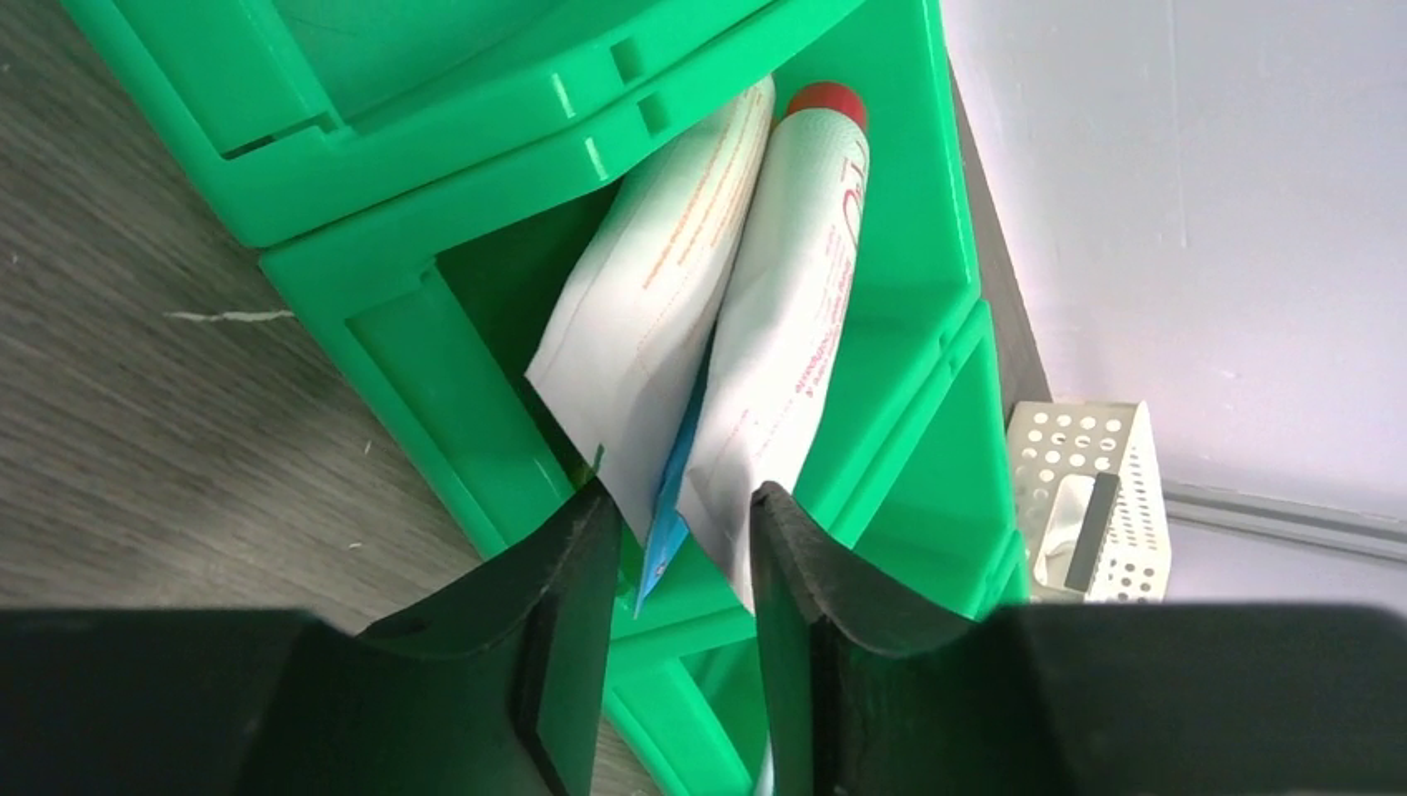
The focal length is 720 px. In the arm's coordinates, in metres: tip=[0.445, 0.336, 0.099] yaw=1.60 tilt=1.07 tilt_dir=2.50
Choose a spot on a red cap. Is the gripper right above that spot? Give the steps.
Red cap: at (833, 98)
Spot straight below the gripper: (680, 494)
Error right in the picture ≈ 0.092 m
Error up in the picture ≈ 0.103 m
Picture right, in the arm's axes = (cos(yaw), sin(yaw)) = (cos(1.60), sin(1.60)) = (-0.029, 1.000)
Picture up, in the arm's axes = (-sin(yaw), cos(yaw)) = (-1.000, -0.029)
Move = error right × picture right + error up × picture up = 0.092 × (-0.029, 1.000) + 0.103 × (-1.000, -0.029) = (-0.106, 0.089) m
Goal = tip + move = (0.445, 0.336) + (-0.106, 0.089) = (0.339, 0.425) m
Length of the move = √((-0.106)² + 0.089²) = 0.138 m
Lined up (within 0.02 m)? 0.138 ≥ 0.02, so no
